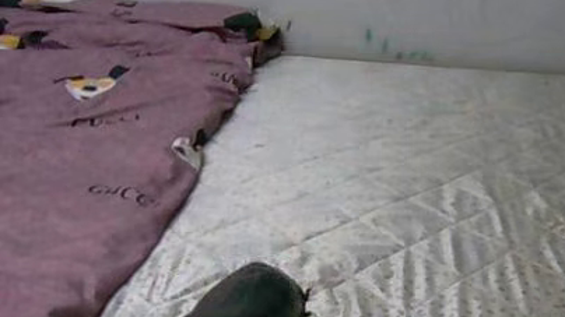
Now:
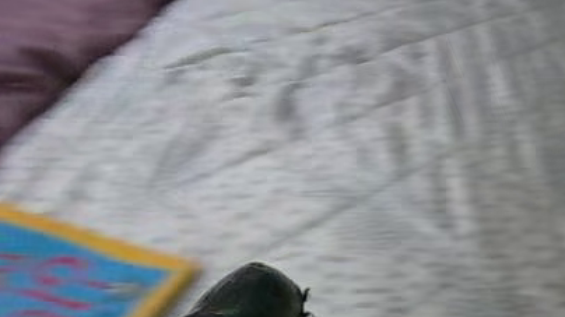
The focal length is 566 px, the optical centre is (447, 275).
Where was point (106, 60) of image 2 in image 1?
[123, 292]
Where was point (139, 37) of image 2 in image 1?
[151, 259]
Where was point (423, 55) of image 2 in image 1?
[391, 275]
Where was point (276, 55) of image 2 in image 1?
hidden
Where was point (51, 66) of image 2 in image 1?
out of view
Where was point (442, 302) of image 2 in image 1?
out of view
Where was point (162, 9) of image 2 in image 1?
[173, 221]
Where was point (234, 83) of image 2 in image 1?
out of view
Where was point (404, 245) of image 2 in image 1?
out of view
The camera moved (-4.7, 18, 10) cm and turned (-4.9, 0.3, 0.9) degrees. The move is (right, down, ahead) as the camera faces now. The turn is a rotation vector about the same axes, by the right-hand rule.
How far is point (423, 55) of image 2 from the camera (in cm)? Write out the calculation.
In image 1: (391, 275)
Lens distortion: small
Without the rotation = (391, 275) rotated by (4.9, -0.3, -0.9) degrees = (387, 227)
Disparity in y = 227 - 55 = 172 px
Pixels from centre = 227 - 275 = -48 px
Depth = (focal length × move down - pixels from centre × move ahead) / disparity = (566 × 18 - (-48) × 10) / 172 = (10188 - (-480)) / 172 = 10668 / 172 = 62.0 cm
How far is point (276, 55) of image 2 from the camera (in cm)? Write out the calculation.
In image 1: hidden, so can't triangulate
Depth ≈ 58.4 cm
